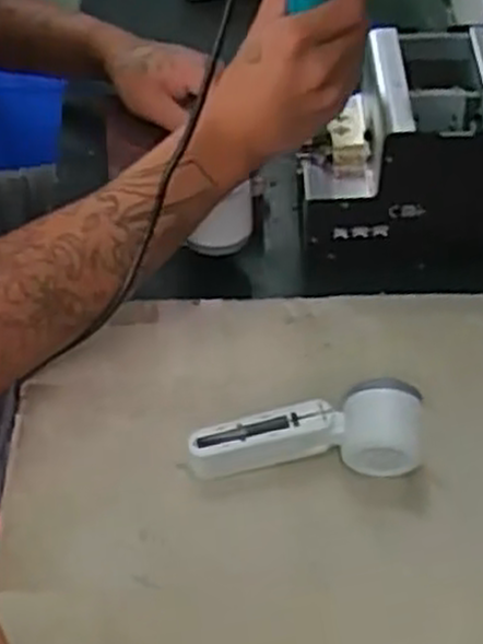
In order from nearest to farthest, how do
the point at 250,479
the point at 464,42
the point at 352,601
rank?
the point at 352,601 → the point at 250,479 → the point at 464,42

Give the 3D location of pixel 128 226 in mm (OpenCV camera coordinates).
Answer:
(-76, -63, 609)

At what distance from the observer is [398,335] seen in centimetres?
69.1

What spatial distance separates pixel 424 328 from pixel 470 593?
8.59 inches

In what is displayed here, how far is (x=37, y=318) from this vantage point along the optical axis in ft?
1.947

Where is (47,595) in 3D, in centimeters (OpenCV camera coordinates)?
(-12.7, 18.0, 57.7)

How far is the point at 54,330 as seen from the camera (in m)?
0.609

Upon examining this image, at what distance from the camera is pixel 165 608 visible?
573 mm

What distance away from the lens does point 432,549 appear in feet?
1.932

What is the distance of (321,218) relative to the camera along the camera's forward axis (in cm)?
70.4

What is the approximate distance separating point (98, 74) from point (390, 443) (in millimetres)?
431

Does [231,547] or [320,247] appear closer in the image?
[231,547]

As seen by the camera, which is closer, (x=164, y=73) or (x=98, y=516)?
(x=98, y=516)

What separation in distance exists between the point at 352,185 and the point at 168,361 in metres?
0.199

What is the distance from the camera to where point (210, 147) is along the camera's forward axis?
2.050 feet

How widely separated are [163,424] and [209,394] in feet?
0.140

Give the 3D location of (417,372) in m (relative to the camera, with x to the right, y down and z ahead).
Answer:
(0.135, 0.039, 0.661)

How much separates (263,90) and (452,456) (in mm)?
287

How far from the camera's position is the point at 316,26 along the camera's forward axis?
592 mm

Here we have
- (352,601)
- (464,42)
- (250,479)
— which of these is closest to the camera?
(352,601)

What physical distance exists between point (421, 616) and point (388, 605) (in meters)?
0.023

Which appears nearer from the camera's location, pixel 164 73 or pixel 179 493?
pixel 179 493

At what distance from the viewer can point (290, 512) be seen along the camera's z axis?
2.019 feet
